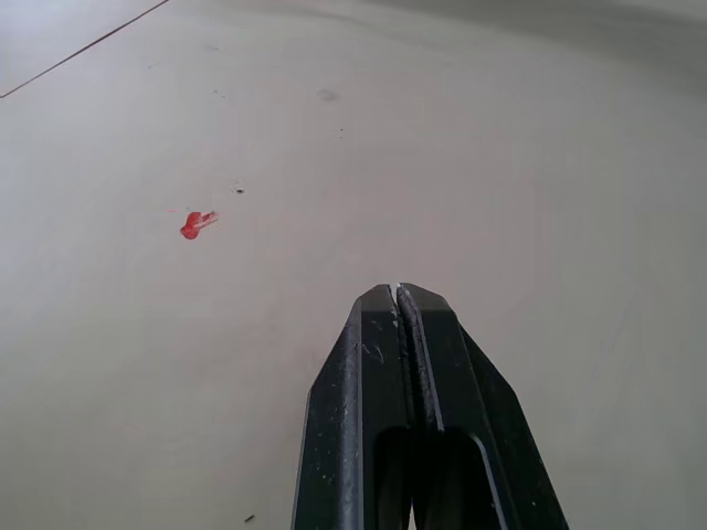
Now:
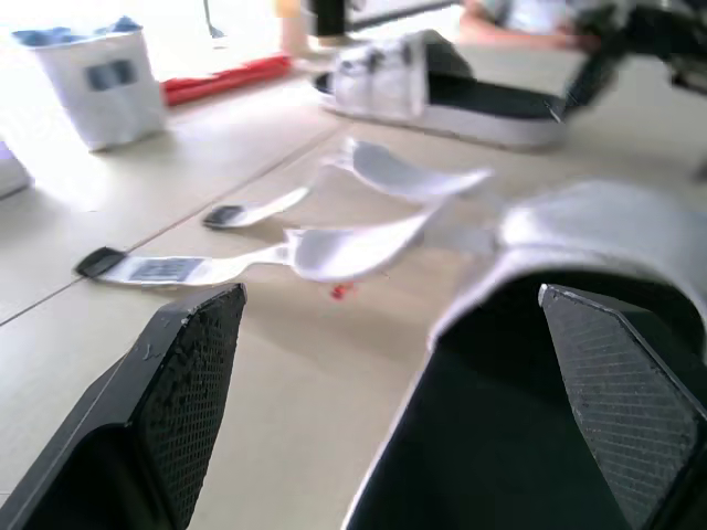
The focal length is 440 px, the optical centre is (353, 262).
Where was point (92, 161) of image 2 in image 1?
out of view
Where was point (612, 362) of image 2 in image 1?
on the gripper
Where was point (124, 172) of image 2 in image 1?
out of view
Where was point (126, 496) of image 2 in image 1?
on the gripper
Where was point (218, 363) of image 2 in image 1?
on the gripper
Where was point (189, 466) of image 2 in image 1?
on the gripper
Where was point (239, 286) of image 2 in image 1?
on the gripper
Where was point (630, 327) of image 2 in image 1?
on the gripper
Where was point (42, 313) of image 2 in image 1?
out of view
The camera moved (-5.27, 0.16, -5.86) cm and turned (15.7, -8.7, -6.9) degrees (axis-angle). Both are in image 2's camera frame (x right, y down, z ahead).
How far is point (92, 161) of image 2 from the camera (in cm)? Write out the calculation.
In image 1: out of view, so can't triangulate
Depth ≈ 35.4 cm
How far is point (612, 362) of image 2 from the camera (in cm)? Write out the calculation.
In image 1: it moves with the camera, so can't triangulate
Depth ≈ 7.4 cm
